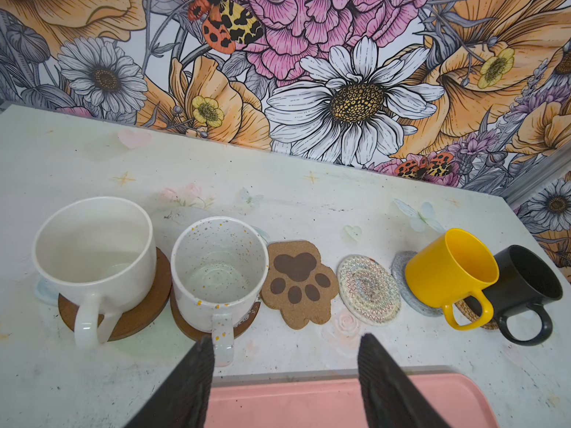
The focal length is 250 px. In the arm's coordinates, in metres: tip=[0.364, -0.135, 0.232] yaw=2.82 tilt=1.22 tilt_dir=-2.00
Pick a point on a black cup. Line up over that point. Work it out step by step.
Black cup: at (527, 287)
Going straight down, the gripper lands at: (225, 415)
Gap right in the image ≈ 0.382 m
Gap up in the image ≈ 0.127 m
Image right, in the arm's axes = (cos(yaw), sin(yaw)) = (cos(2.82), sin(2.82)) = (-0.949, 0.316)
Image up, in the arm's axes = (-sin(yaw), cos(yaw)) = (-0.316, -0.949)
Move = gap right × image right + gap up × image up = 0.382 × (-0.949, 0.316) + 0.127 × (-0.316, -0.949) = (-0.403, 0.000) m
Target = tip + move = (0.364, -0.135) + (-0.403, 0.000) = (-0.039, -0.135) m
Length of the move = √((-0.403)² + 0.000²) = 0.403 m
Lined up before the move (within 0.02 m)? 0.403 ≥ 0.02, so no
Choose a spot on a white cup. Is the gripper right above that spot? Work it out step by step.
White cup: at (102, 238)
Going straight down, the gripper lands at: (225, 415)
Gap right in the image ≈ -0.148 m
Gap up in the image ≈ 0.125 m
Image right, in the arm's axes = (cos(yaw), sin(yaw)) = (cos(2.82), sin(2.82)) = (-0.949, 0.316)
Image up, in the arm's axes = (-sin(yaw), cos(yaw)) = (-0.316, -0.949)
Move = gap right × image right + gap up × image up = -0.148 × (-0.949, 0.316) + 0.125 × (-0.316, -0.949) = (0.101, -0.165) m
Target = tip + move = (0.364, -0.135) + (0.101, -0.165) = (0.465, -0.300) m
Length of the move = √(0.101² + (-0.165)²) = 0.193 m
Lined up (within 0.02 m)? 0.193 ≥ 0.02, so no
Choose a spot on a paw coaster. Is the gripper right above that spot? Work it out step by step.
Paw coaster: at (300, 288)
Going straight down, the gripper lands at: (225, 415)
Gap right in the image ≈ 0.082 m
Gap up in the image ≈ 0.133 m
Image right, in the arm's axes = (cos(yaw), sin(yaw)) = (cos(2.82), sin(2.82)) = (-0.949, 0.316)
Image up, in the arm's axes = (-sin(yaw), cos(yaw)) = (-0.316, -0.949)
Move = gap right × image right + gap up × image up = 0.082 × (-0.949, 0.316) + 0.133 × (-0.316, -0.949) = (-0.120, -0.100) m
Target = tip + move = (0.364, -0.135) + (-0.120, -0.100) = (0.244, -0.235) m
Length of the move = √((-0.120)² + (-0.100)²) = 0.156 m
Lined up (within 0.02 m)? 0.156 ≥ 0.02, so no
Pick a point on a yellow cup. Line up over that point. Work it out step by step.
Yellow cup: at (449, 271)
Going straight down, the gripper lands at: (225, 415)
Gap right in the image ≈ 0.266 m
Gap up in the image ≈ 0.138 m
Image right, in the arm's axes = (cos(yaw), sin(yaw)) = (cos(2.82), sin(2.82)) = (-0.949, 0.316)
Image up, in the arm's axes = (-sin(yaw), cos(yaw)) = (-0.316, -0.949)
Move = gap right × image right + gap up × image up = 0.266 × (-0.949, 0.316) + 0.138 × (-0.316, -0.949) = (-0.296, -0.047) m
Target = tip + move = (0.364, -0.135) + (-0.296, -0.047) = (0.068, -0.182) m
Length of the move = √((-0.296)² + (-0.047)²) = 0.300 m
Lined up before the move (within 0.02 m)? 0.300 ≥ 0.02, so no
